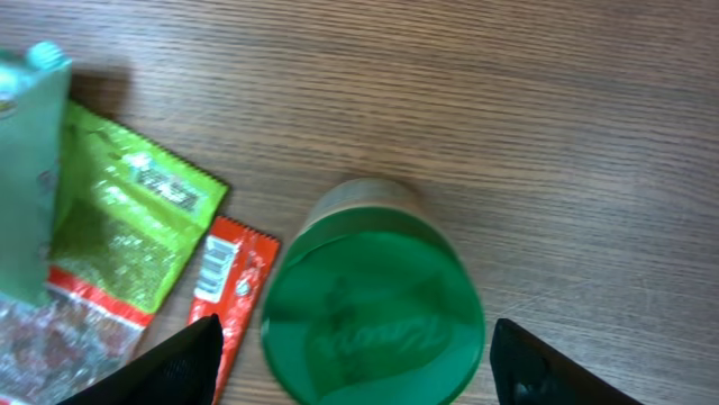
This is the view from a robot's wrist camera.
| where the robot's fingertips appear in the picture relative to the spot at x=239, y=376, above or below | above |
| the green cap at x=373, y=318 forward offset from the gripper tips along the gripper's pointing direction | 0.8 centimetres |
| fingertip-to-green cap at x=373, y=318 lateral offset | 0.5 centimetres right |
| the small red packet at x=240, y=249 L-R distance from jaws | 5.9 centimetres left |
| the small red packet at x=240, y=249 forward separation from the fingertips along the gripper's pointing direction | 8.6 centimetres |
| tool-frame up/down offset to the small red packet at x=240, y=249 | 2.8 centimetres down |
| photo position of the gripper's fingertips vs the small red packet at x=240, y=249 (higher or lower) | lower |
